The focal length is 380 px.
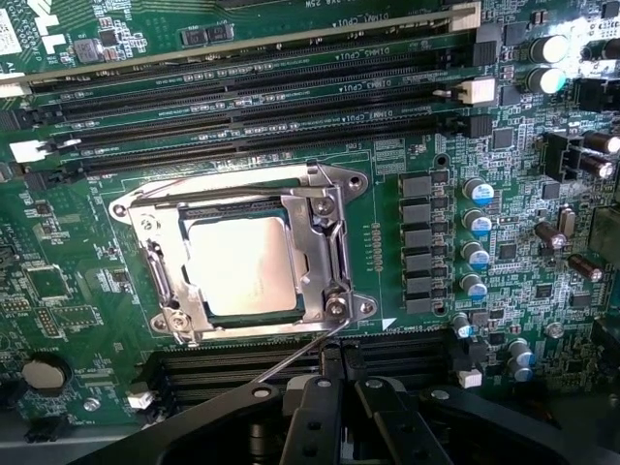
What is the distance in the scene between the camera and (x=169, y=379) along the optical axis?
0.182m

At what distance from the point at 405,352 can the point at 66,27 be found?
18.1 centimetres

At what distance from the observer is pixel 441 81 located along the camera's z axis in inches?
4.95

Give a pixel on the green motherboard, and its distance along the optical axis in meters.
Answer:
(87, 321), 0.176 meters

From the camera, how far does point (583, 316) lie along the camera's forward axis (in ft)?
0.541

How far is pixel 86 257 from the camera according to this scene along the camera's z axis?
16.2cm

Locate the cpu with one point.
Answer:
(242, 263)

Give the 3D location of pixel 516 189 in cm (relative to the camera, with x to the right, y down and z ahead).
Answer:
(7.8, -1.8, 14.3)

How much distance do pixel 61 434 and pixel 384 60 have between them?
24.0 cm

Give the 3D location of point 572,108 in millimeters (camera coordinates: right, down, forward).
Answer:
(91, -44, 131)

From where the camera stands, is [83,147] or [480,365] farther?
[480,365]

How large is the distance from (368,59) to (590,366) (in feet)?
0.566

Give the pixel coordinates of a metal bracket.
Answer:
[330,242]

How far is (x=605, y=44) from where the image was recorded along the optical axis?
12.2 centimetres

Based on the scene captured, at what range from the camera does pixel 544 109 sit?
13.1 cm

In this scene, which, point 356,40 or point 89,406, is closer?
point 356,40

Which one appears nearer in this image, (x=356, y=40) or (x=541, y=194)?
(x=356, y=40)

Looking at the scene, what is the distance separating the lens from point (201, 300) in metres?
0.160

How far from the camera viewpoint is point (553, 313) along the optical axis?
16.5cm

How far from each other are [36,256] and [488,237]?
0.623 feet

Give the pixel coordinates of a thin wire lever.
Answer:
(299, 351)
